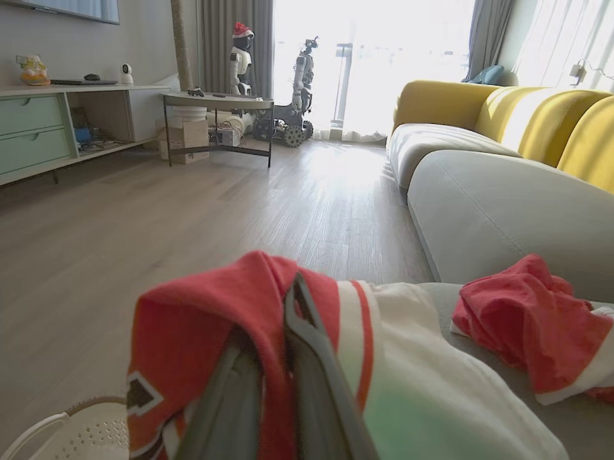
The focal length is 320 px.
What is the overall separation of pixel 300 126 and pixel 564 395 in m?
3.36

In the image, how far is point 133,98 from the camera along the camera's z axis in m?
1.97

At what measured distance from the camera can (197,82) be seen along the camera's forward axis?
3558mm

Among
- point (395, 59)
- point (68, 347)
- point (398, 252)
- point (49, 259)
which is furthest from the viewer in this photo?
point (395, 59)

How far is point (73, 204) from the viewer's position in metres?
1.50

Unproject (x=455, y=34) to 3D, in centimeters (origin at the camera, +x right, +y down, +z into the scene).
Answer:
(153.5, -202.8, 342.3)

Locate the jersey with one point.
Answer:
(192, 320)

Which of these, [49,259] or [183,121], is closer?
[49,259]

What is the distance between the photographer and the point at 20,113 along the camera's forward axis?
1.28m

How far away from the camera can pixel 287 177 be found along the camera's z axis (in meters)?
2.25

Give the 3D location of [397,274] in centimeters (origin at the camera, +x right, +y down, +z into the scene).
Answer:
(32.0, 16.0, 117.9)

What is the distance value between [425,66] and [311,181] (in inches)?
92.25

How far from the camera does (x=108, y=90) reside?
6.369 feet

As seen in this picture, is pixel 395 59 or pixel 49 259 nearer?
pixel 49 259

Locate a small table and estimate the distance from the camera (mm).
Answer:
(219, 101), 2073 mm

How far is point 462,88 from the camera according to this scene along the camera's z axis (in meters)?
2.59

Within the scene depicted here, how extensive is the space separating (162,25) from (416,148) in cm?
258.6

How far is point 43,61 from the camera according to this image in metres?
1.69

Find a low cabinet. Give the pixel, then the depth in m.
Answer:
(14,135), 1.273 m
